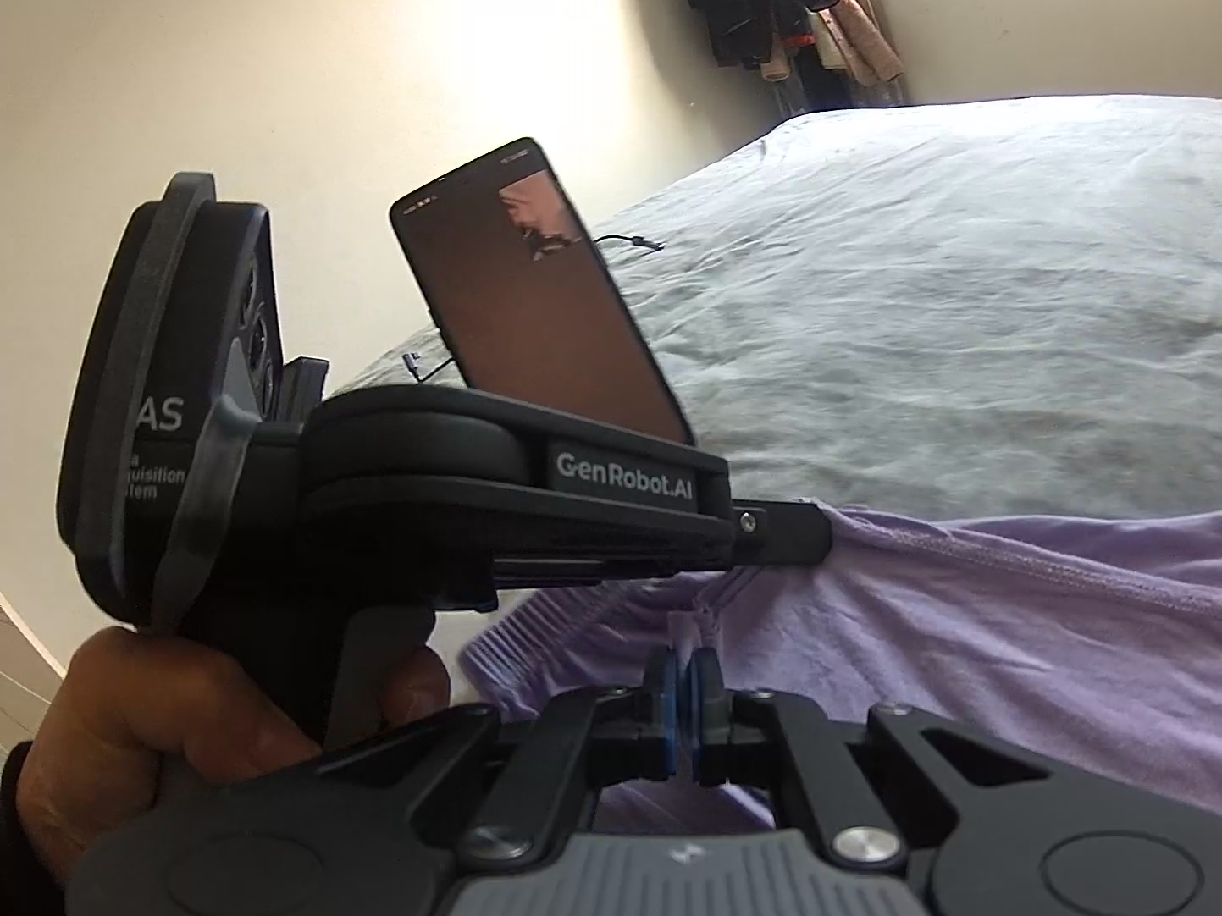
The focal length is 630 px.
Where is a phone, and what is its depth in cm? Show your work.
Position in the image: (533, 320)
Opposite edges: (458, 367), (615, 285)
Size in the image = sqrt((615 - 458)^2 + (367 - 285)^2) = 177 px
True size ≈ 7.4 cm
Distance = focal length * true size / size in the image = 630 * 7.4 / 177 = 26.3 cm
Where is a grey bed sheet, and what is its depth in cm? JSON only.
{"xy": [1069, 305], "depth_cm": 30.6}
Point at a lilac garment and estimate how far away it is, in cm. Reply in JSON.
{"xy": [1183, 656], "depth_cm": 12.9}
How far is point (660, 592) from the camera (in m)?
0.206
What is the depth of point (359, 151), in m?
1.246
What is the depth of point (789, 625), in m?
0.178
